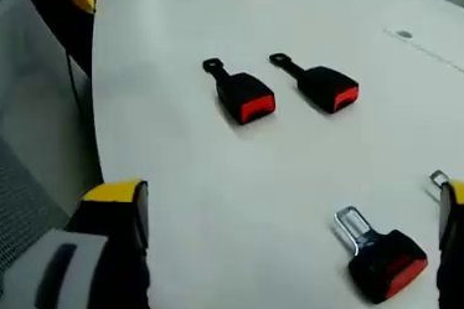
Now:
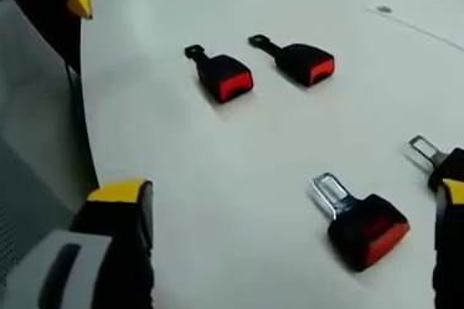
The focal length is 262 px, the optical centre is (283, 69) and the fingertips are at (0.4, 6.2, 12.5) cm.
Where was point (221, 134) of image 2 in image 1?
[241, 158]
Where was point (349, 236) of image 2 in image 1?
[369, 270]
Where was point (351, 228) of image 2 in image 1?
[372, 264]
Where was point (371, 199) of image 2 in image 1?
[393, 234]
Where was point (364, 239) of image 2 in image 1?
[384, 274]
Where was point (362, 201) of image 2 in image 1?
[384, 236]
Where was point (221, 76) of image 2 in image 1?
[243, 97]
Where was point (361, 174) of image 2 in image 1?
[382, 207]
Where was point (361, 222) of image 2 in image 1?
[383, 259]
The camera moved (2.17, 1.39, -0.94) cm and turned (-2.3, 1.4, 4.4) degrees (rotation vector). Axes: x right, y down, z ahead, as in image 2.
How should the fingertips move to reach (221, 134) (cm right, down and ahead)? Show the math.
In image 1: (241, 158)
Lens distortion: small
Without the rotation = (241, 158) rotated by (2.3, -1.4, -4.4) degrees = (242, 150)
Shift in x = 242 - 221 = 21 px
Pixels from centre = 242 - 283 = -41 px
Depth = (focal length · move right - pixels from centre · move ahead) / shift = (262 · 2.17 - (-41) · (-0.94)) / 21 = (568.54 - 38.54) / 21 = 530 / 21 = 25.2 cm
Right of the camera ≈ -6.2 cm
Down from the camera ≈ 6.5 cm
From the fingertips = (right, down, depth) - fingertips = (-6.2, 6.5, 25.2) - (0.4, 6.2, 12.5) = (-6.6, 0.3, 12.7) cm
If I closed now, would that point be between the fingertips? no
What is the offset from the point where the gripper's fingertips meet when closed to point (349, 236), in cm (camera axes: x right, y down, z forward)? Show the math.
In image 1: (369, 270)
Lens distortion: too large to triangulate
Estimated depth ≈ 14.6 cm
Right of the camera ≈ 4.4 cm
Down from the camera ≈ 11.2 cm
From the fingertips = (right, down, depth) - fingertips = (4.4, 11.2, 14.6) - (0.4, 6.2, 12.5) = (4.0, 5.0, 2.1) cm
If I closed now, would that point be between the fingertips? no
